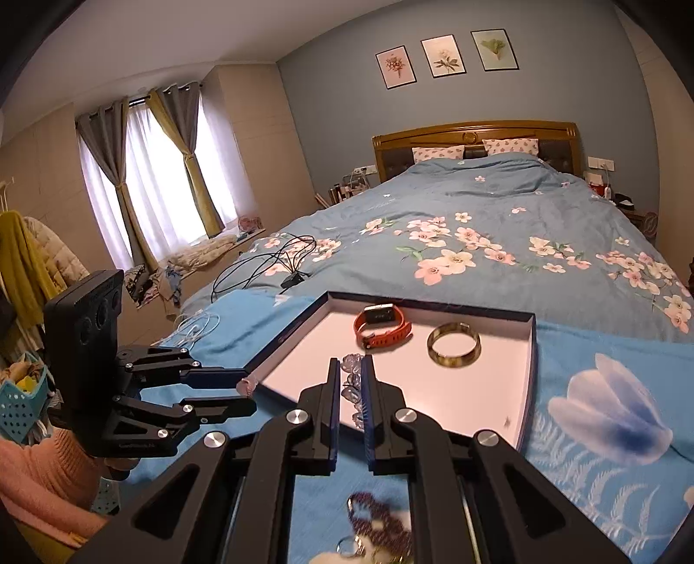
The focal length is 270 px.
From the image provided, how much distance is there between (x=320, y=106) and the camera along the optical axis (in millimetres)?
2250

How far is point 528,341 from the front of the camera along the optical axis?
9.91 inches

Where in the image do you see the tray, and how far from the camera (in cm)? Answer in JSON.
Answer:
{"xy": [433, 390], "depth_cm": 24.4}

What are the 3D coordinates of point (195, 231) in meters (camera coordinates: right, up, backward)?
(-1.531, 0.691, -2.298)

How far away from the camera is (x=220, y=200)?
2416mm

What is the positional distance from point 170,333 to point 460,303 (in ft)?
7.14

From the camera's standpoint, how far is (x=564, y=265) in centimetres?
49.2

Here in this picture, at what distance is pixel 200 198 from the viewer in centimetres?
218.1

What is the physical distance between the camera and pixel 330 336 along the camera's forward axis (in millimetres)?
364

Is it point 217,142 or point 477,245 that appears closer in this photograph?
point 477,245

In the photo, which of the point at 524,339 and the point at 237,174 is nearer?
the point at 524,339

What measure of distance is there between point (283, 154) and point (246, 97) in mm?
796

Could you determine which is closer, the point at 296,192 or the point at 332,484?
the point at 332,484

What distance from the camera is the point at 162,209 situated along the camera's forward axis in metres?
1.95

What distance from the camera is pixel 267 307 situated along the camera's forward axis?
48.0 centimetres

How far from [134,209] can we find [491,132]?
3040 millimetres

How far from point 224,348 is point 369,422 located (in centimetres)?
38.2

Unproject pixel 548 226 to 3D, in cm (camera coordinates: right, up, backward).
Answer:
(69.5, 26.0, -71.1)
